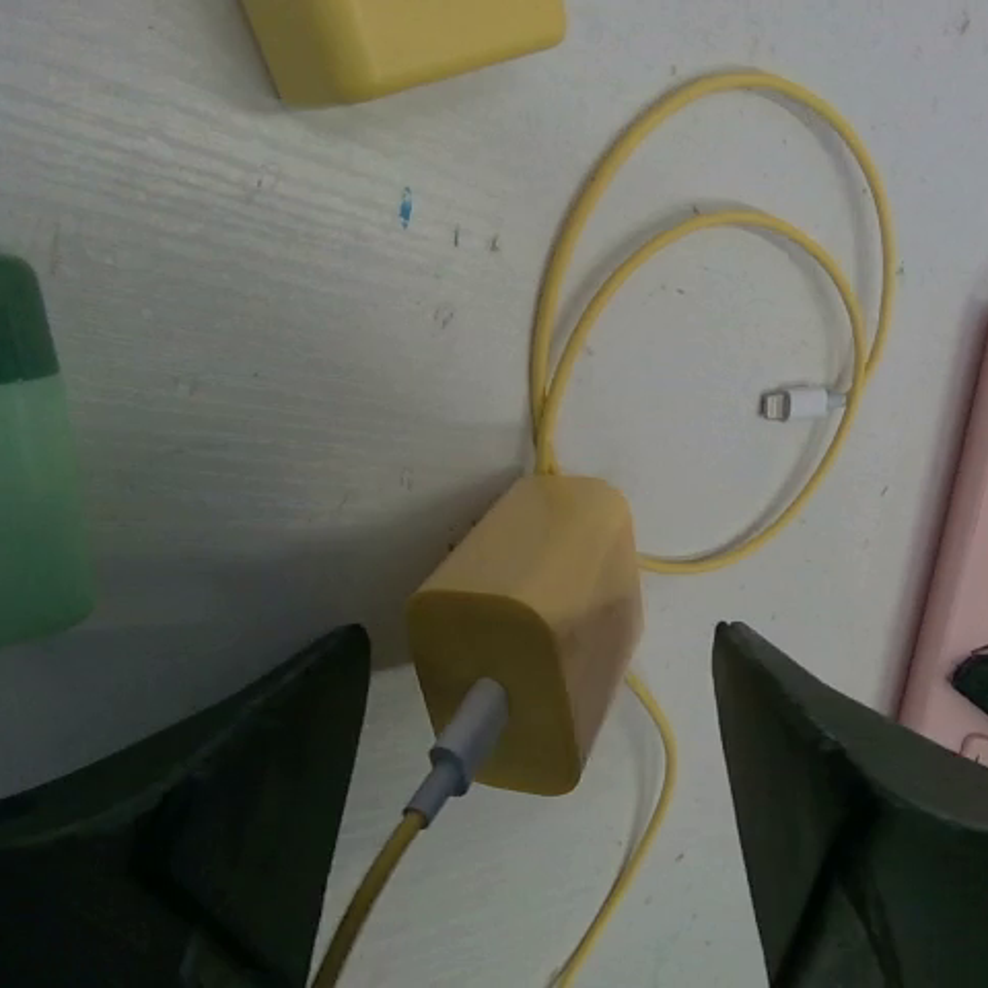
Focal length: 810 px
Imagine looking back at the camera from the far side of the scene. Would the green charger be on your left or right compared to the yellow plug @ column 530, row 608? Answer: right
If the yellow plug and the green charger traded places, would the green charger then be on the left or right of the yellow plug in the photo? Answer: right
